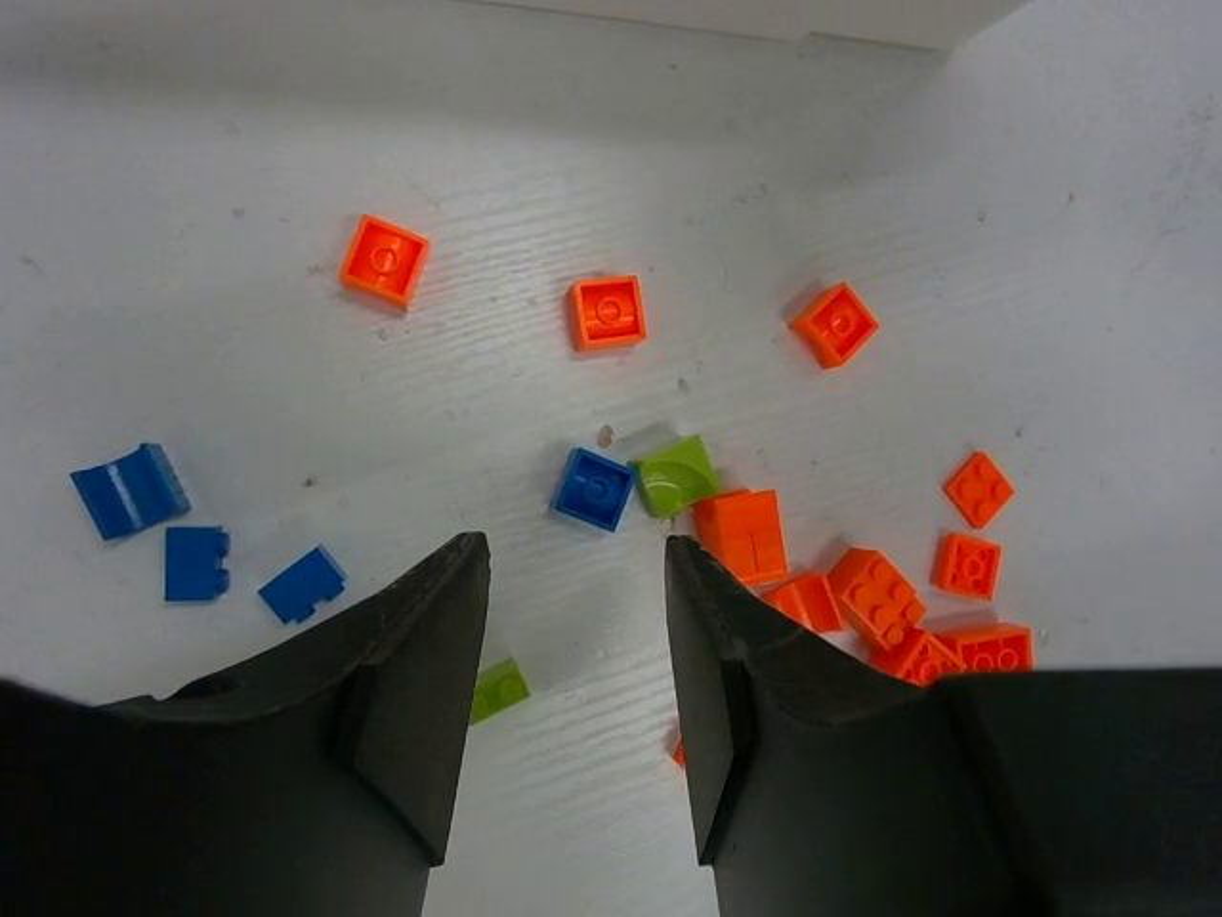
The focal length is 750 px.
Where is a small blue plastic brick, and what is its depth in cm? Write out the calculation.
Location: (128, 495)
Edge pixels: (117, 460), (146, 528)
Span in the image = √((146 − 117)² + (528 − 460)²) = 74 px
True span ≈ 1.6 cm
Distance = focal length × true span ÷ span in the image = 750 × 1.6 ÷ 74 = 16.2 cm
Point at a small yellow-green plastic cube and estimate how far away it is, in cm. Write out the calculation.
Location: (676, 476)
Edge pixels: (644, 494), (709, 462)
Span in the image = √((709 − 644)² + (494 − 462)²) = 72 px
True span ≈ 1.8 cm
Distance = focal length × true span ÷ span in the image = 750 × 1.8 ÷ 72 = 18.8 cm
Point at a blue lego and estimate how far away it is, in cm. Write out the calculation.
Location: (312, 581)
Edge pixels: (273, 611), (336, 563)
Span in the image = √((336 − 273)² + (611 − 563)²) = 79 px
True span ≈ 1.7 cm
Distance = focal length × true span ÷ span in the image = 750 × 1.7 ÷ 79 = 16.1 cm
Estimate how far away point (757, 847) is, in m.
0.068
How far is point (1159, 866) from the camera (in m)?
0.029
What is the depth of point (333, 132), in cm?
17.2
